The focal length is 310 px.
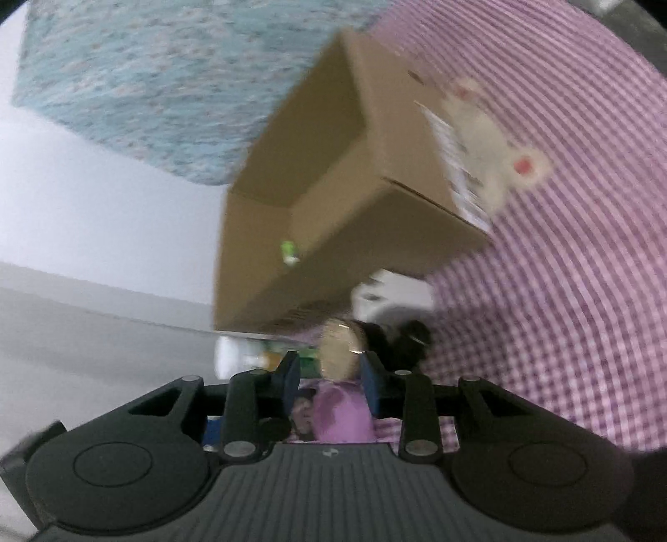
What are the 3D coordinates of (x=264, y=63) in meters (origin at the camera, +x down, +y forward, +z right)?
(-0.662, 0.746, -0.198)

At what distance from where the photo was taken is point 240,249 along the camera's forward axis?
0.40 metres

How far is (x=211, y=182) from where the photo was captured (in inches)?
43.28

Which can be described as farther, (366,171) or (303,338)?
(303,338)

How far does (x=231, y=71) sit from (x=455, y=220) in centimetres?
93.4

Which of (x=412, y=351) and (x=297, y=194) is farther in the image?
(x=297, y=194)

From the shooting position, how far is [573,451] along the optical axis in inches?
1.75

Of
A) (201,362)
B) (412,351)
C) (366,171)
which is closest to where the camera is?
(412,351)

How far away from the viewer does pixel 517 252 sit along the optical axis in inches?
6.77

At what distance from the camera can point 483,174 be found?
19.9cm

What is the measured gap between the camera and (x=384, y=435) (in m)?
0.24

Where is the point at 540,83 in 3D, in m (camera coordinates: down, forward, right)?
(-0.150, 0.156, 0.155)

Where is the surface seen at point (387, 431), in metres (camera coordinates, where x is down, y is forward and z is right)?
(0.120, 0.236, 0.047)

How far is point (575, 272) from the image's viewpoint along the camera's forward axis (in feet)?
0.45

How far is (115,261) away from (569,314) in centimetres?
102.5

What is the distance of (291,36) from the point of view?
0.67 metres

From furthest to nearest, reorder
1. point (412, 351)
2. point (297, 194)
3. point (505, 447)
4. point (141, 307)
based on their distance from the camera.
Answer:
point (141, 307)
point (297, 194)
point (412, 351)
point (505, 447)

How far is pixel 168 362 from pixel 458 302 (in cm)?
114.5

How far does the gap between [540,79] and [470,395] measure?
0.765 feet

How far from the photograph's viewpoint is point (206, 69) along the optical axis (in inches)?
28.41

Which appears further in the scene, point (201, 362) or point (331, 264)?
point (201, 362)

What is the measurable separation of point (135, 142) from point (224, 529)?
4.177 ft

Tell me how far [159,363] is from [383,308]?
1112 mm
